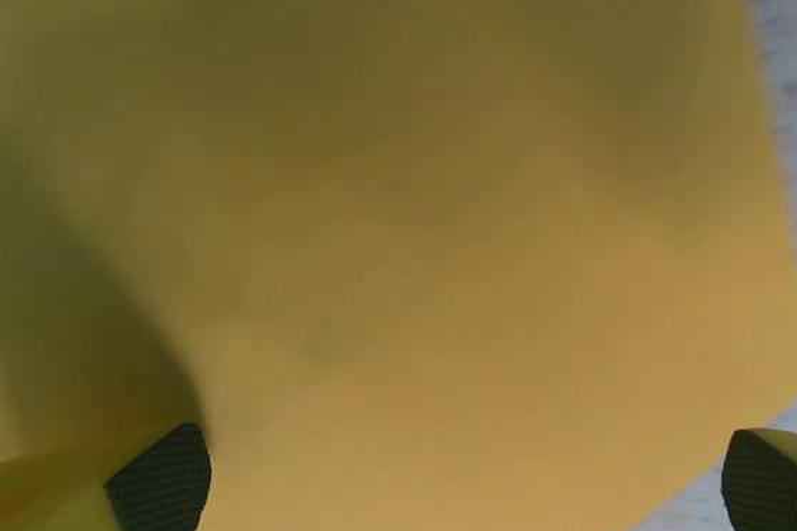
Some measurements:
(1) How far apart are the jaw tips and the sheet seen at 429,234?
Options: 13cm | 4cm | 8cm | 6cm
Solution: 4cm
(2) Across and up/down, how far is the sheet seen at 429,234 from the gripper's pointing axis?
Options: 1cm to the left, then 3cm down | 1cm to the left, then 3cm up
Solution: 1cm to the left, then 3cm up
